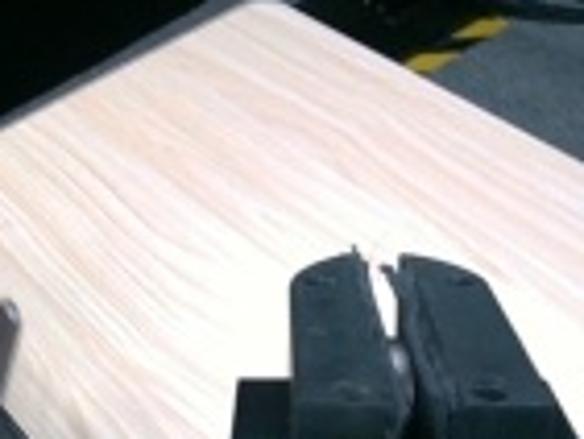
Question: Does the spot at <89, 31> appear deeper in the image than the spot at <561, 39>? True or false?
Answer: False

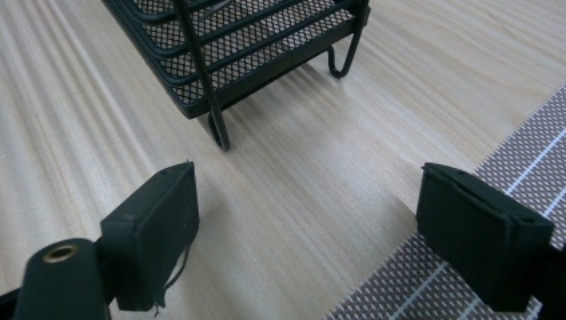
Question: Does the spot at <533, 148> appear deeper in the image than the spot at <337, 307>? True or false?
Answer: True

